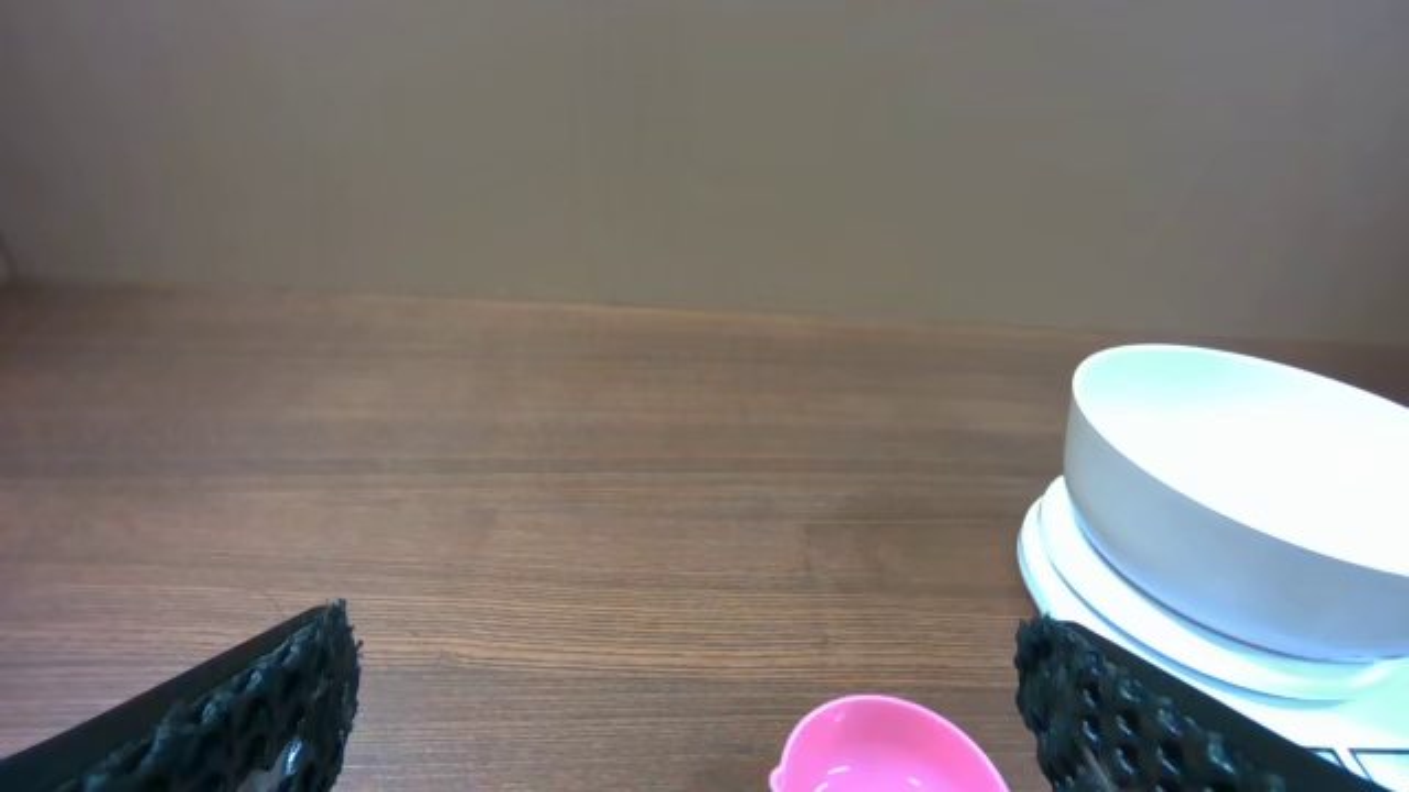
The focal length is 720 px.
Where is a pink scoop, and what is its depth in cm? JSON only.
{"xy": [872, 744], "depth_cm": 25.4}
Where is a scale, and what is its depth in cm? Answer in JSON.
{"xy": [1333, 705], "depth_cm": 27.6}
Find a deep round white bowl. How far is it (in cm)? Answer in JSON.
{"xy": [1240, 458], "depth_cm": 35.4}
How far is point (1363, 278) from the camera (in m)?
0.632
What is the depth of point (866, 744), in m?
0.254
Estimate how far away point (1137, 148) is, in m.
0.567
